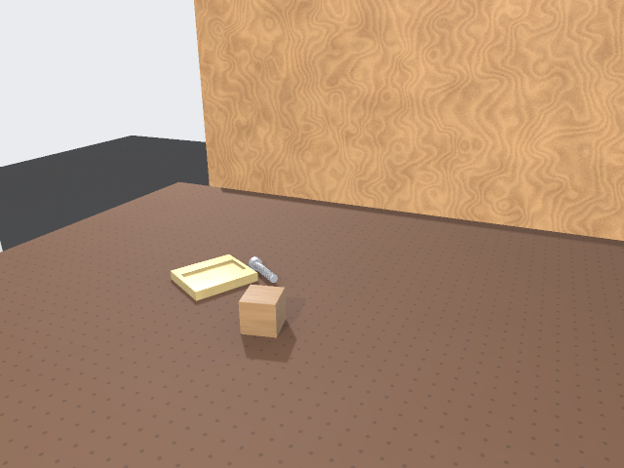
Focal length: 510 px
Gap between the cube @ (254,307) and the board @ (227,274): 6.4 cm
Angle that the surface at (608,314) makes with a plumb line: 90°
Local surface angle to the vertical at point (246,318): 0°
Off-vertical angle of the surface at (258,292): 90°
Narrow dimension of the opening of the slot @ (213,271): 3.4 cm
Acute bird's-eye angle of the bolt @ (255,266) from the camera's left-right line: 58°
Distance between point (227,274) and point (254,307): 12.3 cm
